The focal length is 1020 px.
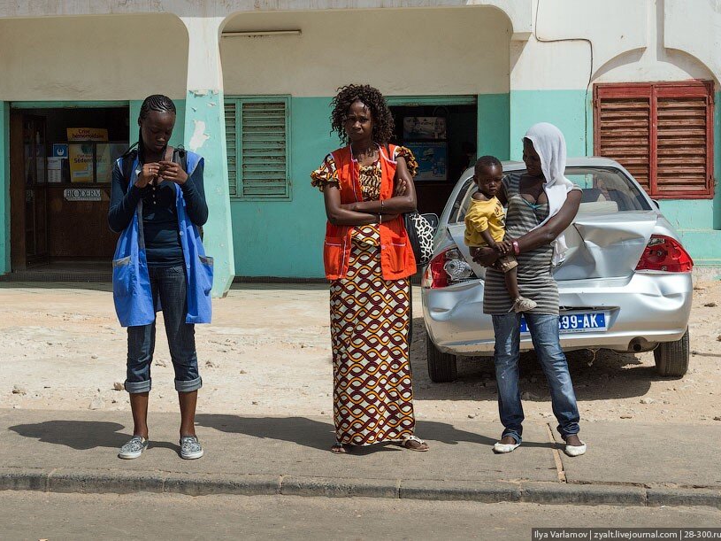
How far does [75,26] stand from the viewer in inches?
545

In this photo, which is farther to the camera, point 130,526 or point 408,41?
point 408,41

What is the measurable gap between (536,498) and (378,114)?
6.93 ft

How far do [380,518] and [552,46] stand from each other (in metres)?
9.15

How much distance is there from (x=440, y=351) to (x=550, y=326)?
6.43 ft

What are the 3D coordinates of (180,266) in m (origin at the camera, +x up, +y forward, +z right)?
(0.02, 5.27, -0.92)

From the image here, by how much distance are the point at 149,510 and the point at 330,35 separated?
9593 mm

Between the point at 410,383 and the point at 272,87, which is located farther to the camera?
the point at 272,87

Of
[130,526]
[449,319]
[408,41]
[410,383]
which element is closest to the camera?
[130,526]

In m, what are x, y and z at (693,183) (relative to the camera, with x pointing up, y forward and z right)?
(1.09, 12.76, 4.17)

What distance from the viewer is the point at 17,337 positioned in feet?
30.3

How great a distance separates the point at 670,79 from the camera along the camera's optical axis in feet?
41.4

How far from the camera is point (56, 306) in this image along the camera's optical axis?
11.5m

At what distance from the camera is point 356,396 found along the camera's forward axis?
17.6 ft

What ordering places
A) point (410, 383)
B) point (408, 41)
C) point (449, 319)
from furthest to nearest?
1. point (408, 41)
2. point (449, 319)
3. point (410, 383)

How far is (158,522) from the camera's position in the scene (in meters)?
4.62

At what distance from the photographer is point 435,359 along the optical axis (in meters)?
7.30

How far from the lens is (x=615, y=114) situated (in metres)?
12.8

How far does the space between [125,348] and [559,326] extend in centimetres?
407

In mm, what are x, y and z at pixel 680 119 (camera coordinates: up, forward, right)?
(1879, 12703, 4002)

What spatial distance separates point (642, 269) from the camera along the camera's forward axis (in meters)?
6.57

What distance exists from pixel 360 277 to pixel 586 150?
26.4 ft

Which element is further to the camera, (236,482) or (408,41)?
(408,41)
